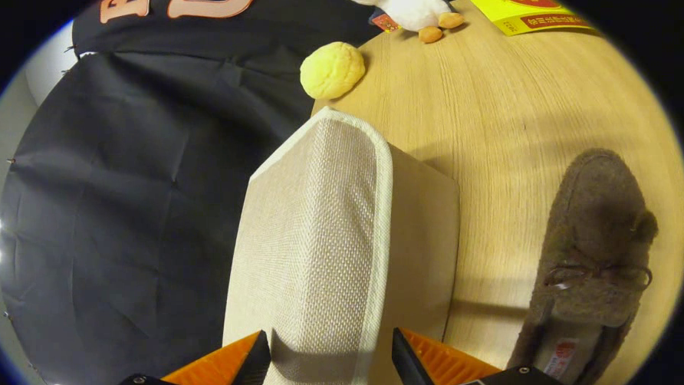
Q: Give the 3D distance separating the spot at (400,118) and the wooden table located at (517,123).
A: about 8 inches
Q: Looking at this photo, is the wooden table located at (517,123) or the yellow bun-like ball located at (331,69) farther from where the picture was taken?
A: the yellow bun-like ball
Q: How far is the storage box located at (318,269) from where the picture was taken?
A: about 5 inches
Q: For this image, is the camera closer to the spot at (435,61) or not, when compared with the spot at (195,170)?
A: yep
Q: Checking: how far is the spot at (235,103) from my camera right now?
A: about 36 inches
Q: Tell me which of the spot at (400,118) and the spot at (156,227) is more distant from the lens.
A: the spot at (156,227)
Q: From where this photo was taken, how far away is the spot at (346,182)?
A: about 6 inches
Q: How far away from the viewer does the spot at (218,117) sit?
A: about 34 inches
